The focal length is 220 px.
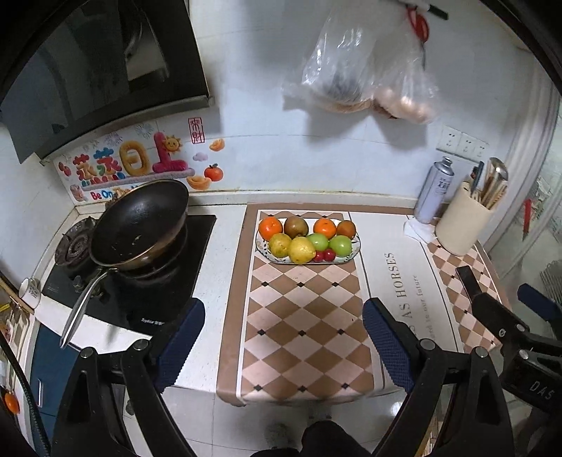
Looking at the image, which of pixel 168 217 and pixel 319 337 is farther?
pixel 168 217

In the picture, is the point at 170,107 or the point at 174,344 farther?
the point at 170,107

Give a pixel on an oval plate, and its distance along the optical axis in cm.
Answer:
(355, 250), 54.1 cm

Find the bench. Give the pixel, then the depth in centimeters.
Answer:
[225,253], 56.2 centimeters

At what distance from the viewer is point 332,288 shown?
0.492 metres

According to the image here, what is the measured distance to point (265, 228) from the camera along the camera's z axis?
1.792 feet

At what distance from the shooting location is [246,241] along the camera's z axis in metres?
0.590

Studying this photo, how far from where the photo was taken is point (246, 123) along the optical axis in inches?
20.22

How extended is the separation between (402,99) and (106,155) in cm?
91.6

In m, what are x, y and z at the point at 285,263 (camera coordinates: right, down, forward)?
(0.006, 0.058, 0.513)

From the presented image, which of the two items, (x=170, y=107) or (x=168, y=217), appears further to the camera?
(x=168, y=217)

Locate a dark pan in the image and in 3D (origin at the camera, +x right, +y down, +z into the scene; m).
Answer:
(139, 225), at (-0.428, -0.040, 0.540)

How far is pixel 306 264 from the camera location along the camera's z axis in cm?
52.6

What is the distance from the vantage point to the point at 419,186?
0.642 metres

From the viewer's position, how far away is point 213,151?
22.64 inches

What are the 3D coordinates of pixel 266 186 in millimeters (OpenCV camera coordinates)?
(-51, -167, 671)

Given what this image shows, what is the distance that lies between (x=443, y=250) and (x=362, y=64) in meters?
0.594

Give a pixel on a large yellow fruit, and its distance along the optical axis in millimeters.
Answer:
[301,250], 469 millimeters

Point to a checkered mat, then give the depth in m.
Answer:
(306, 316), 0.443 m

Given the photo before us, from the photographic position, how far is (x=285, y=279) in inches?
20.07

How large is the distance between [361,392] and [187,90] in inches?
28.67

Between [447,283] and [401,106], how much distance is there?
48.9 cm
